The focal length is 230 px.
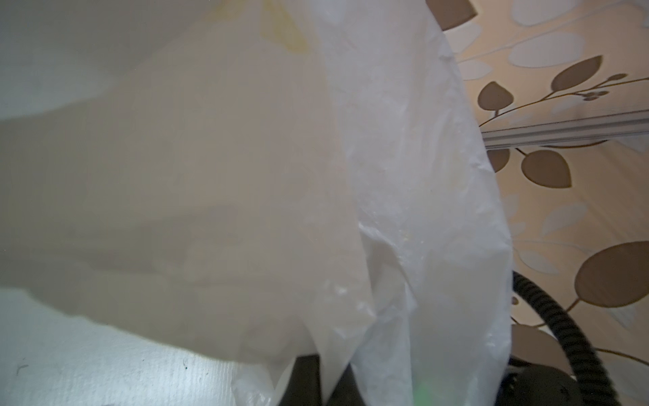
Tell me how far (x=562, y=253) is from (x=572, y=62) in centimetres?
36.0

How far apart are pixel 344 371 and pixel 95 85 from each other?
0.215 metres

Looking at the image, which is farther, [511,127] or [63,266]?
[511,127]

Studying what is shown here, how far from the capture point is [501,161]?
568mm

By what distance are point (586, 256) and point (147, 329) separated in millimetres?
713

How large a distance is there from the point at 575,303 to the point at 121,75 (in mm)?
761

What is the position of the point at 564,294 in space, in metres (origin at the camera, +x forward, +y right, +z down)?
(0.465, 0.495, 0.176)

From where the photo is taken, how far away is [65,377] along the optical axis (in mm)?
151

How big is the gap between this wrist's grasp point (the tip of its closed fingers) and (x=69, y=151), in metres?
0.189

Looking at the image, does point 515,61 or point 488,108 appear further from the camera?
point 488,108

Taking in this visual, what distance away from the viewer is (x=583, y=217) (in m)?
0.456

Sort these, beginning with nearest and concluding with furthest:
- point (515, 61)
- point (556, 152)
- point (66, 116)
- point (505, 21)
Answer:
point (66, 116), point (505, 21), point (515, 61), point (556, 152)

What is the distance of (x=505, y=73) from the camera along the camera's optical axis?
0.349m

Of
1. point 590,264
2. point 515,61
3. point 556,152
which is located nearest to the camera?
point 515,61

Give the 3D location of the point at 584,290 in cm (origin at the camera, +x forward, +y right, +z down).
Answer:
(44.6, 51.5, 16.2)

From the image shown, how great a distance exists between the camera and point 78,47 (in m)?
0.145

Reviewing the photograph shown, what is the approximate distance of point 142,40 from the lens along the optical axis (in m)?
0.164

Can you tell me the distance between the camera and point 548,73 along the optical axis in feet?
1.107

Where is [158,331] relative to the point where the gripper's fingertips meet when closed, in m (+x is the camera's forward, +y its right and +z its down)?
(0.088, -0.133, 0.046)

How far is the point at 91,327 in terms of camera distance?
157 mm

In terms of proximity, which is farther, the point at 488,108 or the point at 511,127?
the point at 511,127

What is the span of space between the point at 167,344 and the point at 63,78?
19.1 cm

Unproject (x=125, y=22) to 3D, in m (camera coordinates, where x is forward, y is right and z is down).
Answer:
(0.158, -0.138, -0.118)

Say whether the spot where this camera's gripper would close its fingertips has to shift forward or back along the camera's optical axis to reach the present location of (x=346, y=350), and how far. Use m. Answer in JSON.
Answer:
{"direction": "back", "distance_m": 0.020}

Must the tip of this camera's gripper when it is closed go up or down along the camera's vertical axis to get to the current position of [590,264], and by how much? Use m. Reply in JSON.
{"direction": "down", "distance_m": 0.062}

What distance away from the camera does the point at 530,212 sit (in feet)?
1.697
